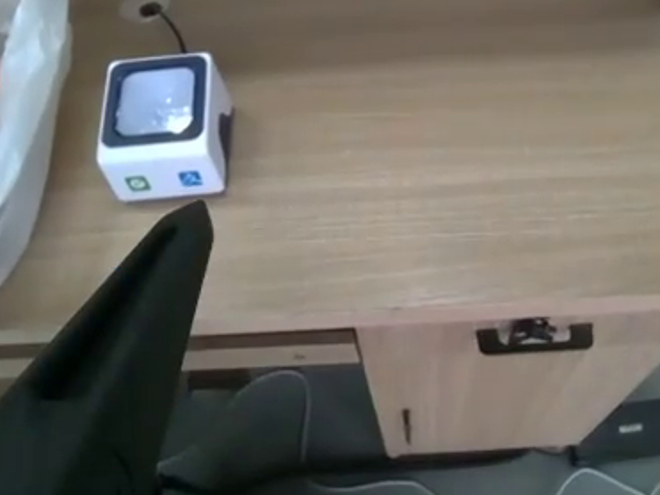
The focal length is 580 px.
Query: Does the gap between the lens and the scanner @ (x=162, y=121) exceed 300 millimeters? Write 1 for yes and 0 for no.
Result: 1
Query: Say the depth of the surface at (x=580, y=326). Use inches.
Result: roughly 17.2 inches
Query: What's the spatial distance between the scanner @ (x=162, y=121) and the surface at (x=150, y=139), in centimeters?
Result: roughly 1.7 centimeters
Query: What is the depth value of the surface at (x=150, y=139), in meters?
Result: roughly 0.428 meters
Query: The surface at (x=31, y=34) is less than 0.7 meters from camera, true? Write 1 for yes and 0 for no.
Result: 1
